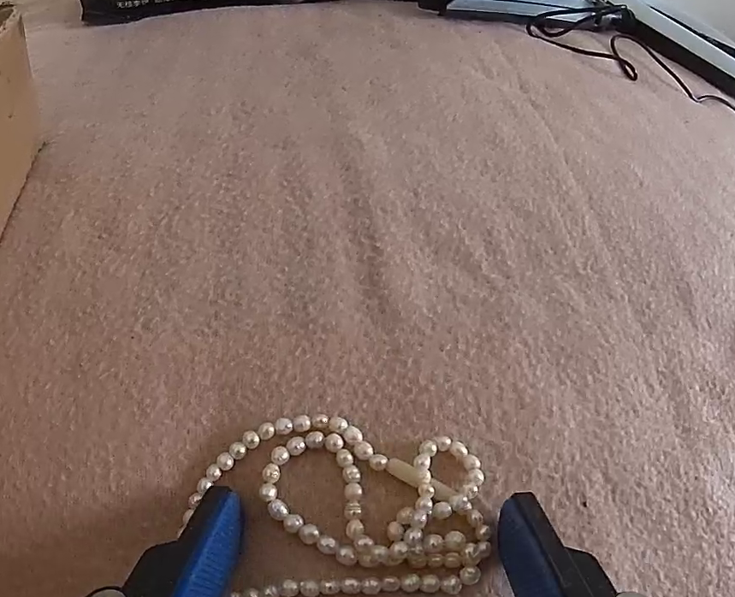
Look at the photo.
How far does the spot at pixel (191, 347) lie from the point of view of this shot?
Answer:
~0.134m
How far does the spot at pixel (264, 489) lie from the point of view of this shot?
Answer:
~0.112m
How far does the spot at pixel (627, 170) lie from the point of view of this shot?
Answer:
~0.231m
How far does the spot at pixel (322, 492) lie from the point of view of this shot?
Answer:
~0.115m
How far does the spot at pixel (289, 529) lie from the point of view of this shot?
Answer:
~0.108m
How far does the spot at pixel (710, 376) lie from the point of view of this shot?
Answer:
~0.158m
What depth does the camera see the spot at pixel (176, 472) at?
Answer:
~0.113m
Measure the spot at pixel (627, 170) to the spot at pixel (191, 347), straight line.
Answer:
~0.212m
